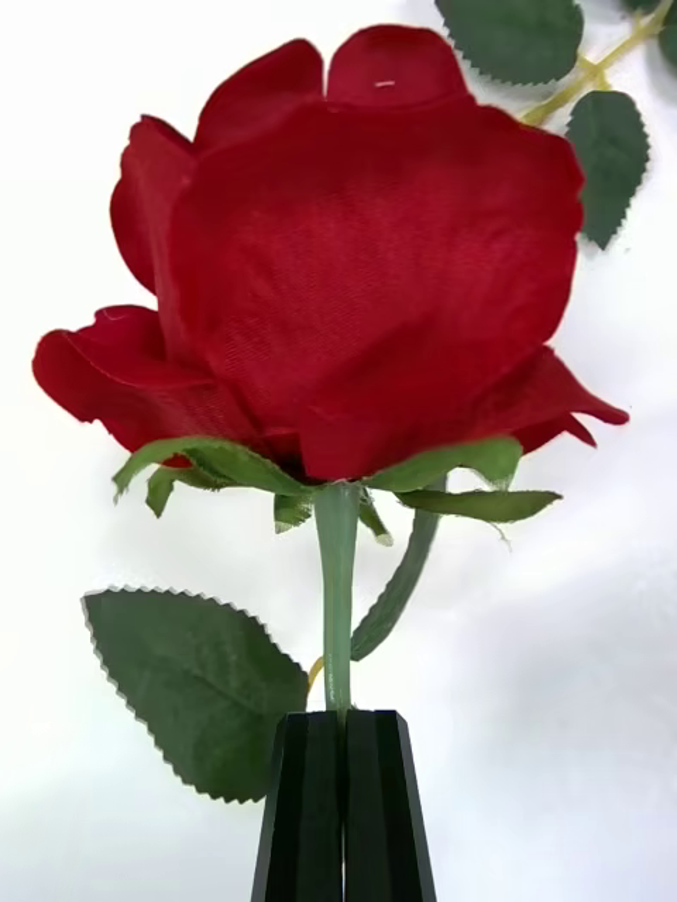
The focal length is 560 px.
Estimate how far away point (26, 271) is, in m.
0.195
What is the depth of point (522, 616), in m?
0.206
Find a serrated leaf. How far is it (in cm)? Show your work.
Pixel: (612, 145)
Edge pixels: (600, 92), (621, 222)
Size in the image = √((621 - 600)² + (222 - 92)²) = 132 px
Real size ≈ 4.0 cm
Distance = focal length · real size / size in the image = 560 · 4.0 / 132 = 17.0 cm
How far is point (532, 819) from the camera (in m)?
0.218
